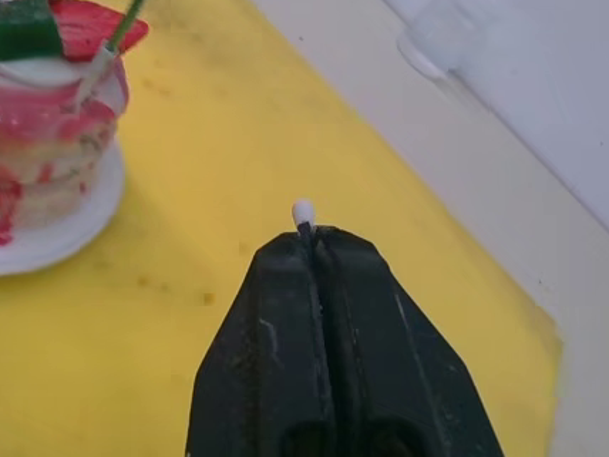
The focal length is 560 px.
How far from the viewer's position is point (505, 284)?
0.432 metres

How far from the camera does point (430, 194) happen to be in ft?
1.429

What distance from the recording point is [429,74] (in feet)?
1.987

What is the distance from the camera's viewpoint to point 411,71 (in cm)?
59.1

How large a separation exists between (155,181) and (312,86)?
0.189m

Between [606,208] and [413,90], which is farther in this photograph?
[606,208]

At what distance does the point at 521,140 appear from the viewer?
666 millimetres

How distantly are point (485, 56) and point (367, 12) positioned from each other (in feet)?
0.485

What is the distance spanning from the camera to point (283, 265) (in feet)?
0.267

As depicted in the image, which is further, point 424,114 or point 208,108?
point 424,114

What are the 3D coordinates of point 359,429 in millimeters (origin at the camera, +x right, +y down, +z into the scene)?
(6, 22, 63)

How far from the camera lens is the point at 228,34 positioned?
0.387m

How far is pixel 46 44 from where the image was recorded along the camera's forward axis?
0.166 meters

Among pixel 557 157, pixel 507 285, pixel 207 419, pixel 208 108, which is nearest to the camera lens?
pixel 207 419

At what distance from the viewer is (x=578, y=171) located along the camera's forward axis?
25.75 inches

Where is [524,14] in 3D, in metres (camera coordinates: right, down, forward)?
(0.240, -0.234, 0.607)

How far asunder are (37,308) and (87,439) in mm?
51

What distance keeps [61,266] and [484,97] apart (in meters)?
0.570

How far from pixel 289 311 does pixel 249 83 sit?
0.321m

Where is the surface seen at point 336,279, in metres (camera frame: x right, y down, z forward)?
(0.004, 0.007, 0.078)

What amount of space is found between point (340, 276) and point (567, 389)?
414 millimetres

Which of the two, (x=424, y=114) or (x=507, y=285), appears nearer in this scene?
(x=507, y=285)

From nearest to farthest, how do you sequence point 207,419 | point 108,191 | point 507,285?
1. point 207,419
2. point 108,191
3. point 507,285
